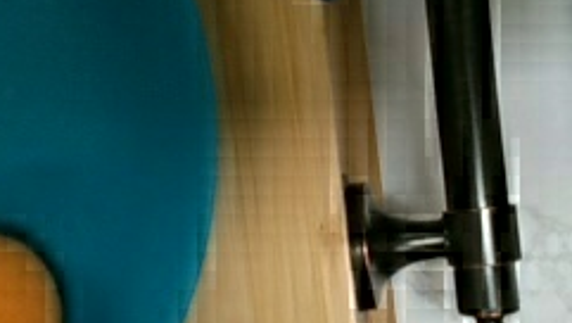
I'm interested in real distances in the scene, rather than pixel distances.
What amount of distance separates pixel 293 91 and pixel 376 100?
0.130 m

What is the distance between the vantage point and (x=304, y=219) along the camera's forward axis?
8.19 inches

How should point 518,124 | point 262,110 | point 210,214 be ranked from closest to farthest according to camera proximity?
point 210,214, point 262,110, point 518,124

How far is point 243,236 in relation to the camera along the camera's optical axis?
0.212 meters

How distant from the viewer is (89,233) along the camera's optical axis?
212mm

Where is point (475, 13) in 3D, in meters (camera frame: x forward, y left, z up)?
(0.238, -0.063, 0.049)

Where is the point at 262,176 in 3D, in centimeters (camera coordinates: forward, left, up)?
(21.1, 0.7, -0.4)

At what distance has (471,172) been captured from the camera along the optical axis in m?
0.237

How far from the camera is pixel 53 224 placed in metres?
0.217

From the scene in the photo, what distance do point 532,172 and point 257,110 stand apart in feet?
0.531

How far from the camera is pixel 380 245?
0.236 m

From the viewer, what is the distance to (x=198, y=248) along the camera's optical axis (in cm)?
19.2

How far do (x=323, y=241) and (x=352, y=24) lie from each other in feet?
0.431

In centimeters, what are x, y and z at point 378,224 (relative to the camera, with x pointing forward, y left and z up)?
(23.9, -3.0, -2.1)

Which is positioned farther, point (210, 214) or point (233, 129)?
point (233, 129)

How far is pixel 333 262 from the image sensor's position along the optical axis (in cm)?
20.6

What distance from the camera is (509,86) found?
323 millimetres

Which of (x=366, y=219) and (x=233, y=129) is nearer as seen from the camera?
(x=233, y=129)

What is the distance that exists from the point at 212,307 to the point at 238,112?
56mm

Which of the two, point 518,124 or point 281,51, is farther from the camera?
point 518,124

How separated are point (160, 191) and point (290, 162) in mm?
37

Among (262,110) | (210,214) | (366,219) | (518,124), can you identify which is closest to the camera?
(210,214)
